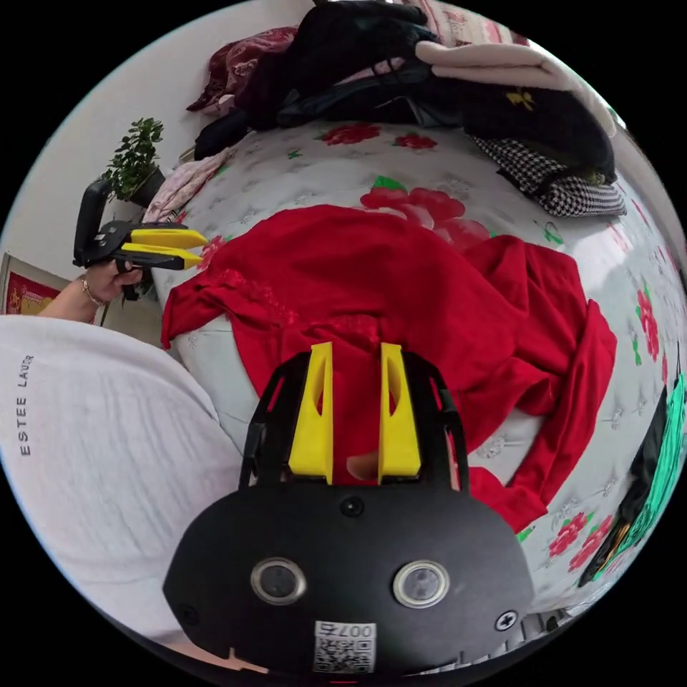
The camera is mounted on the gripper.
**Question:** Could you check which is nearer to the camera, point (363, 177) or point (497, 444)?
**Answer:** Point (497, 444)

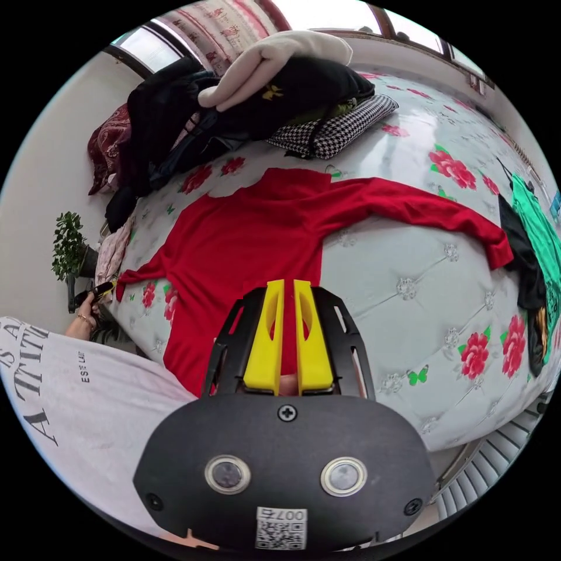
**Question:** Could you check which is nearer to the camera, point (396, 369) or point (405, 191)?
**Answer:** Point (396, 369)

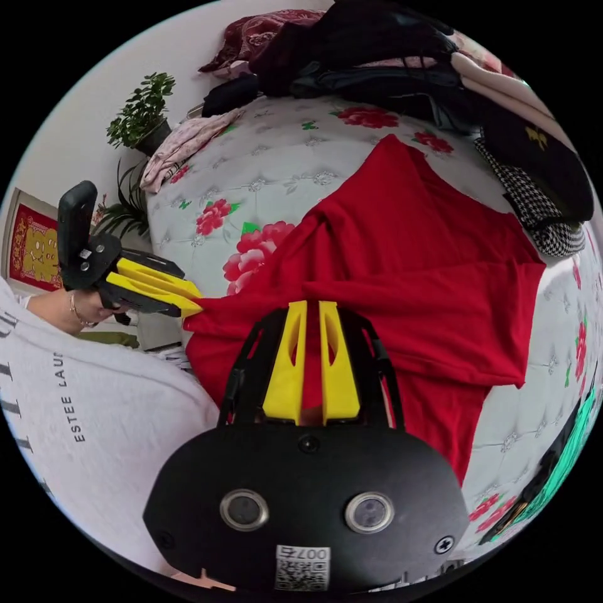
**Question:** Could you check which is nearer to the camera, point (431, 260) or point (230, 272)?
**Answer:** Point (431, 260)

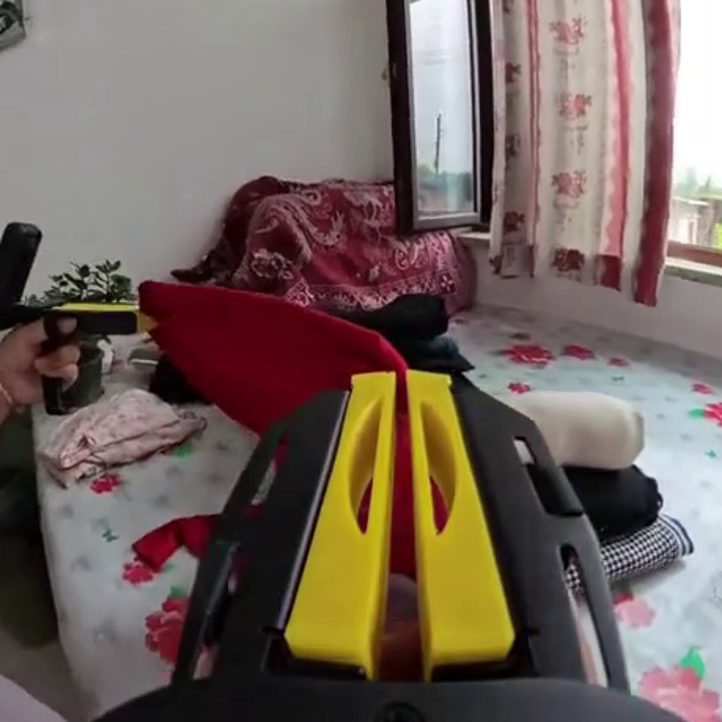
**Question:** Could you check which is nearer to the camera, point (125, 232) or point (183, 461)?
**Answer:** Point (183, 461)

